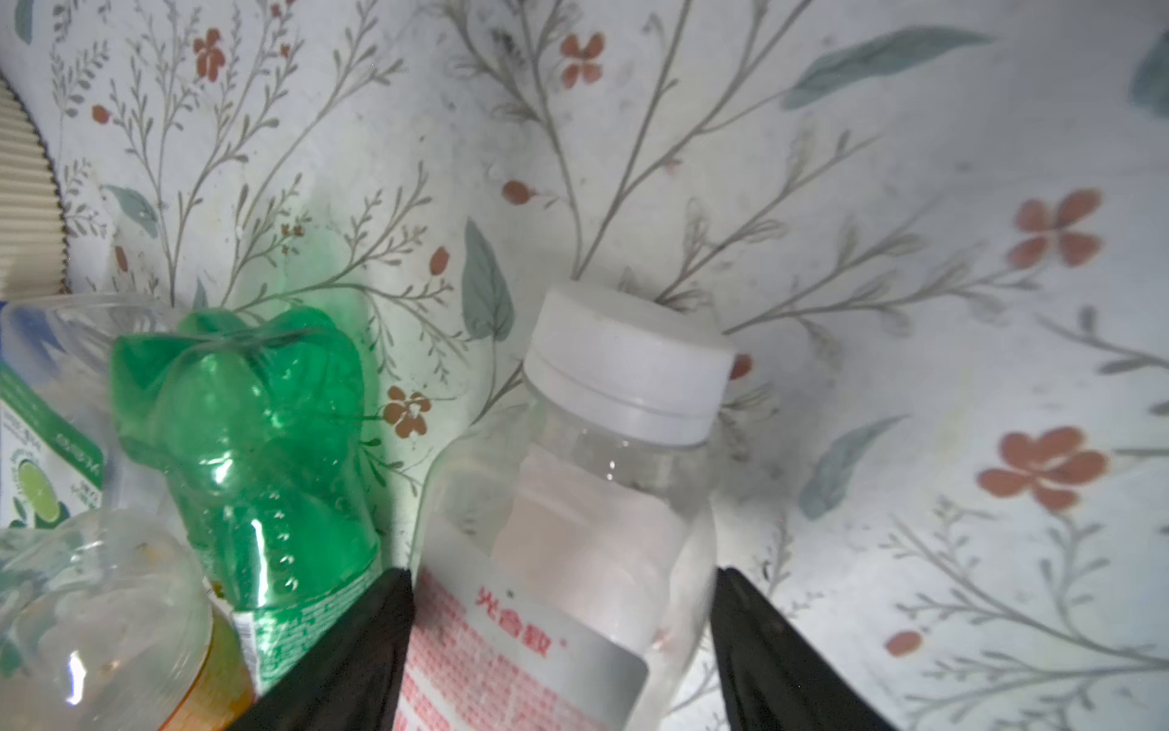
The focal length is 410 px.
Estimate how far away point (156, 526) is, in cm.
14.5
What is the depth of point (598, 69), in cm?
9.8
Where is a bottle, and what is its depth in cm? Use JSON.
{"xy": [237, 402], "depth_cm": 10.1}
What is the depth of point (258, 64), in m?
0.128
